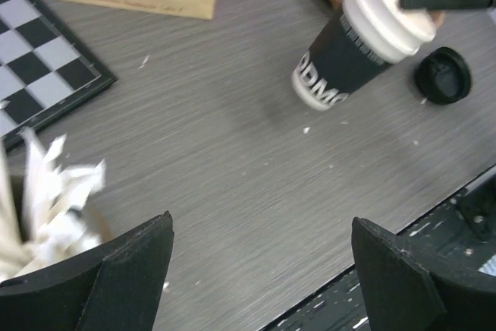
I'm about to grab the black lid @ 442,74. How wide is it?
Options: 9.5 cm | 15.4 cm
9.5 cm
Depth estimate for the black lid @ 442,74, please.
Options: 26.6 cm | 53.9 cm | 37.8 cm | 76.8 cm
53.9 cm
